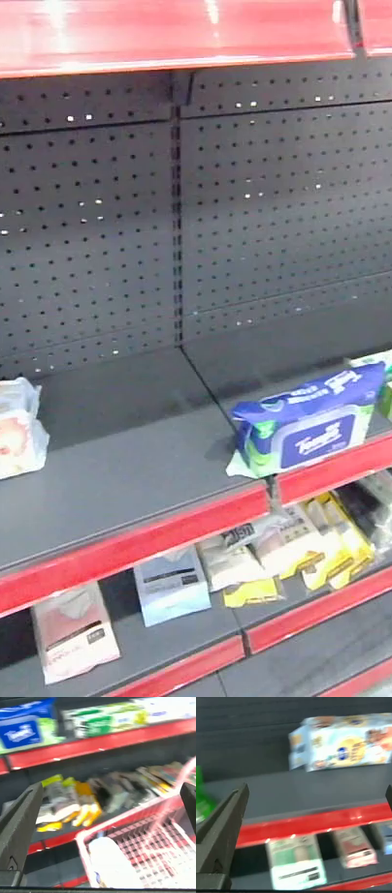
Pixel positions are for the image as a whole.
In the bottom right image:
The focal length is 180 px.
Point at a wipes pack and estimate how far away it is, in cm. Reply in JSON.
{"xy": [349, 740], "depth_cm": 38.1}
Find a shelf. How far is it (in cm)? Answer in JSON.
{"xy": [294, 789], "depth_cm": 40.8}
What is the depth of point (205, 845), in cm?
7.9
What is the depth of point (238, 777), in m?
0.455
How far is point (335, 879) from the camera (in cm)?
64.6
